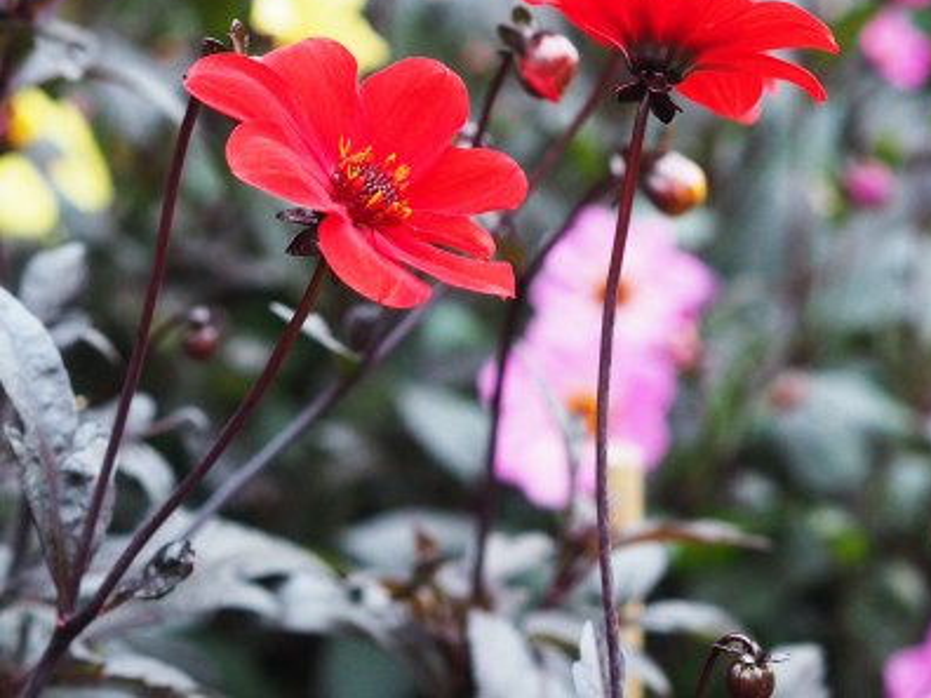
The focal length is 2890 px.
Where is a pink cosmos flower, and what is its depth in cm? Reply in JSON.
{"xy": [572, 410], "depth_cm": 117.7}
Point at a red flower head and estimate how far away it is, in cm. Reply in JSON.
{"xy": [367, 163], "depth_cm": 70.3}
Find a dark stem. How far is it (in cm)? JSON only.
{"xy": [135, 353], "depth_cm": 70.3}
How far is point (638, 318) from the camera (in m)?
1.269
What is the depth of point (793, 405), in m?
1.331
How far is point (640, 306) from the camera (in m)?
1.279
